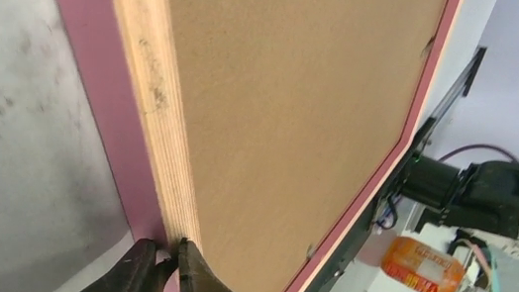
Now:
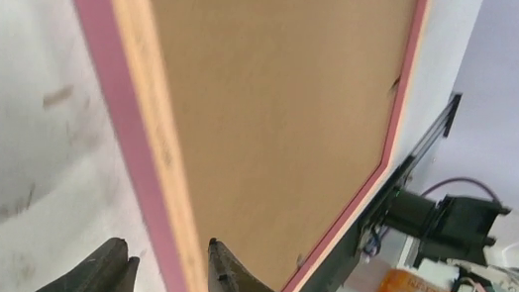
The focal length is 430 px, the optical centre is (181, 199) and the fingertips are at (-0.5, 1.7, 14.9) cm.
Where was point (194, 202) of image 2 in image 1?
[195, 174]
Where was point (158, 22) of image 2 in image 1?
out of view
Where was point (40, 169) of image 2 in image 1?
out of view
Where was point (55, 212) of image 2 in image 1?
out of view
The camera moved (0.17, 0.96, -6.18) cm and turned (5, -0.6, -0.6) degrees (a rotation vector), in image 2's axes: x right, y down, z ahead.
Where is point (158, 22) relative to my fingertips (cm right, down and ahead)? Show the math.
In image 1: out of view, so can't triangulate
Estimated depth ~ 15.9 cm
Right of the camera = (x - centre x) * depth / focal length = (158 - 181) * 15.9 / 430 = -0.9 cm
Down from the camera = (y - centre y) * depth / focal length = (22 - 199) * 15.9 / 430 = -6.5 cm
Offset = (right, down, depth) - fingertips = (-0.9, -6.5, 15.9) - (-0.5, 1.7, 14.9) = (-0.4, -8.2, 1.0) cm
Would the fingertips close on that exact spot? no
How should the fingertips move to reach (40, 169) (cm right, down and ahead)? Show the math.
In image 1: out of view, so can't triangulate
Estimated depth ~ 15.6 cm
Right of the camera = (x - centre x) * depth / focal length = (40 - 181) * 15.6 / 430 = -5.1 cm
Down from the camera = (y - centre y) * depth / focal length = (169 - 199) * 15.6 / 430 = -1.1 cm
Offset = (right, down, depth) - fingertips = (-5.1, -1.1, 15.6) - (-0.5, 1.7, 14.9) = (-4.6, -2.8, 0.7) cm
Would the fingertips close on that exact spot? no
